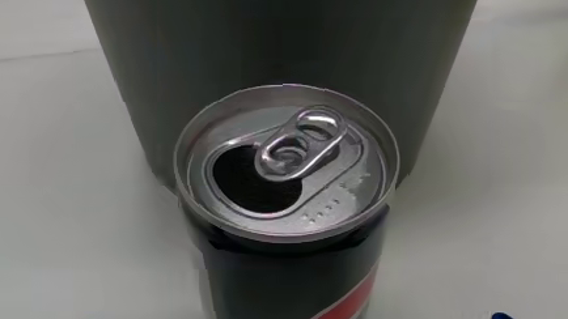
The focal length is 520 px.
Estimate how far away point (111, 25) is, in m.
0.19
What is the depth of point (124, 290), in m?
0.22
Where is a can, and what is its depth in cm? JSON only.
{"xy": [287, 216], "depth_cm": 11.1}
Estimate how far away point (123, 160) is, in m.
0.27
